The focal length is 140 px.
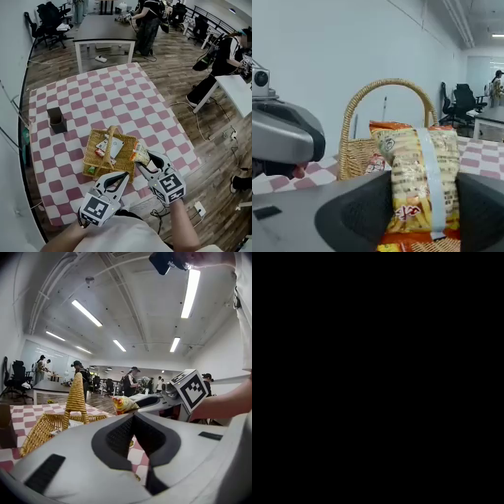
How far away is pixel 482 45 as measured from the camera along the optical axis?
3.50 metres

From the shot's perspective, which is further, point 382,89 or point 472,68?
point 472,68

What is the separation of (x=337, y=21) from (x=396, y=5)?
0.93 metres

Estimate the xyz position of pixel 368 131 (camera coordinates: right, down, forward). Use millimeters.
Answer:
(-112, 59, 1676)

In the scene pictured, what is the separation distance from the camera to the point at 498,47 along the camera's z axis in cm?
314.8

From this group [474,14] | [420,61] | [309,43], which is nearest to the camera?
[309,43]

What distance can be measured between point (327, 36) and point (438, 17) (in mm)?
2610

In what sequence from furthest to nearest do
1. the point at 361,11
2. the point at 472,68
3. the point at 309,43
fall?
the point at 472,68
the point at 361,11
the point at 309,43

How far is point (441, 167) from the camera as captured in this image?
0.272 feet

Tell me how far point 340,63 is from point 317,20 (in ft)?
1.36

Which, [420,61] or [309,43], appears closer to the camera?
[309,43]

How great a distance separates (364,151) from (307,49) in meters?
1.09

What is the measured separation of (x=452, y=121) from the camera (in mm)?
3154

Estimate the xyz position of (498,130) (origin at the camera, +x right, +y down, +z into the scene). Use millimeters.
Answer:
(2772, 223, 2570)

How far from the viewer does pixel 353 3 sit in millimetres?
1103

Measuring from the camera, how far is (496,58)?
129.87 inches

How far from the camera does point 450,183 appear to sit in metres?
0.08

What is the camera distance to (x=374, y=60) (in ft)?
4.96

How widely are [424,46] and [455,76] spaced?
2.36 meters

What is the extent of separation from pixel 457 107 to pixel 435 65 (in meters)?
1.05

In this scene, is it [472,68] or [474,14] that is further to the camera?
[472,68]

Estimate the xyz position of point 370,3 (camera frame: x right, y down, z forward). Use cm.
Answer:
(-18.5, -127.2, 121.7)

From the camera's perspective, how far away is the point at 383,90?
171.6 centimetres
